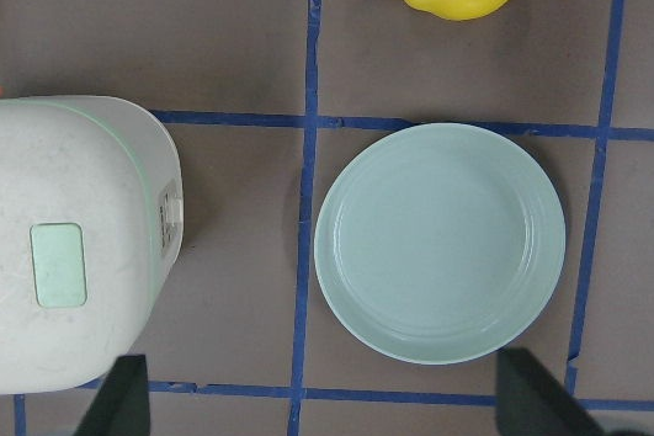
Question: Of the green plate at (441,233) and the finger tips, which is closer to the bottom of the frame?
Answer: The finger tips are nearer the bottom of the frame than the green plate at (441,233).

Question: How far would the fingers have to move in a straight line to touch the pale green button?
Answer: Estimated at 7.3 in.

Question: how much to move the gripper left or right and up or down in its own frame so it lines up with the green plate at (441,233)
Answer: The in-plane displacement from the gripper axis to the green plate at (441,233) amounts to 4.9 in to the right and 1.4 in down.

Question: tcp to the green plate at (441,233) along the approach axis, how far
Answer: About 12.3 in.

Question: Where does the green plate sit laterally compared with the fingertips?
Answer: 4.9 in to the right to line up with the green plate.

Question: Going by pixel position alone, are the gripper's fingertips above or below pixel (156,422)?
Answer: In the image, the gripper's fingertips are above pixel (156,422).

